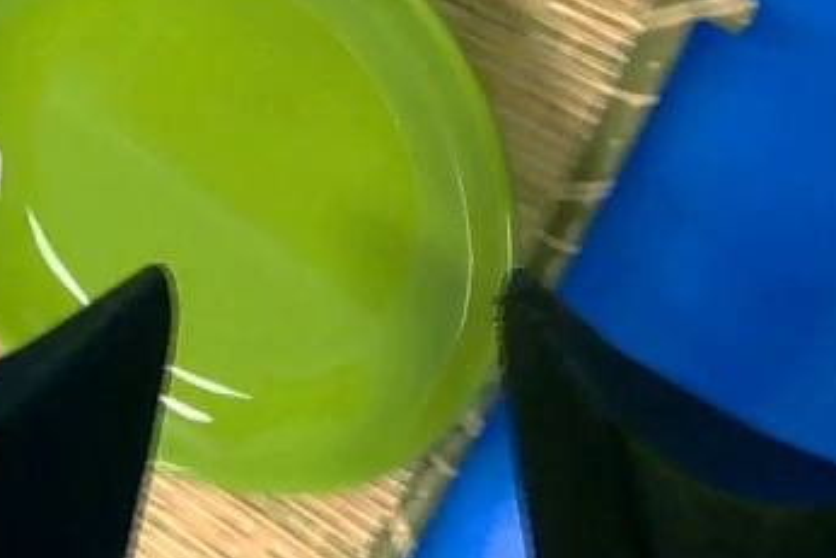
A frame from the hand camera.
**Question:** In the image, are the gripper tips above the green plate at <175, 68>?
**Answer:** No.

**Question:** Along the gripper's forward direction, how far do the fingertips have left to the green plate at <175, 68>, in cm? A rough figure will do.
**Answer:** Still 8 centimetres.

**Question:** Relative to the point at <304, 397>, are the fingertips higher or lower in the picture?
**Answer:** In the picture, the fingertips appear higher than the point at <304, 397>.

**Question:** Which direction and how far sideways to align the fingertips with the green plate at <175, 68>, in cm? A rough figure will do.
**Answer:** 4 centimetres left, approximately.

